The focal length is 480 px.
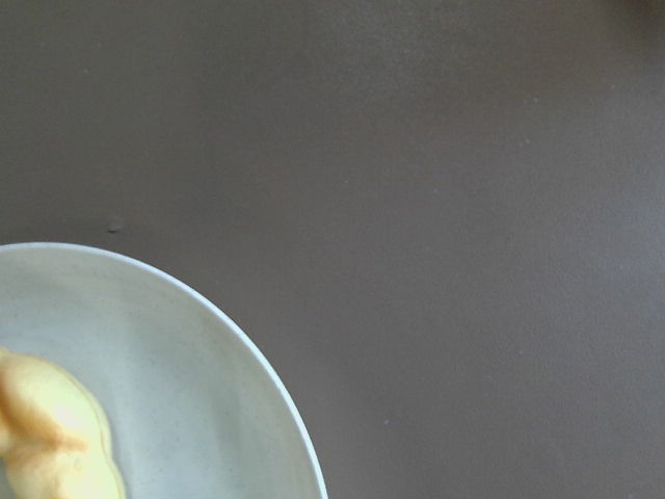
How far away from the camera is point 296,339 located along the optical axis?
177mm

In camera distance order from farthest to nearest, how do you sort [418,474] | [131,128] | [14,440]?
[131,128] → [418,474] → [14,440]

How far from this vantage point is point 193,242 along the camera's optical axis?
0.185m

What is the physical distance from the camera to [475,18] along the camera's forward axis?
0.182 metres

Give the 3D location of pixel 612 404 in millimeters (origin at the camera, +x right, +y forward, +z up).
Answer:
(94, 162, -53)

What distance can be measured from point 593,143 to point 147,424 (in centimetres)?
18.8

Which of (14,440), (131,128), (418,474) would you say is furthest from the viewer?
(131,128)

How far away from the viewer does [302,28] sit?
0.189 metres

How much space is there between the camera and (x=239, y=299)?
7.10 inches

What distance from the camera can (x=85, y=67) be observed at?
0.198 m

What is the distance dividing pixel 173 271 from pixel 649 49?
194 millimetres

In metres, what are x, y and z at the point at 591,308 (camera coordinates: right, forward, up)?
(0.089, 0.166, -0.021)

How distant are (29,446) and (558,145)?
0.200 metres

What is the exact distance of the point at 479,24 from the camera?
181 mm

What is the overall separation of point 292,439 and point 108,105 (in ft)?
0.487

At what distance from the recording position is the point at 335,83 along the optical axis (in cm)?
18.5

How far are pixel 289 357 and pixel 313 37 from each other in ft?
0.404

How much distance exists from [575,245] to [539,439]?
0.068 m

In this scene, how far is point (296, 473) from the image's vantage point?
0.512 ft

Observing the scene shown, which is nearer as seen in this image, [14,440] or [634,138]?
[14,440]

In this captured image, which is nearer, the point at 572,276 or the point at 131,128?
the point at 572,276

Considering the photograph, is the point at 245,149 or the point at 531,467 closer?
the point at 531,467

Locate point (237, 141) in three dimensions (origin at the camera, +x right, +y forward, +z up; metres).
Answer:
(-0.038, 0.187, 0.041)
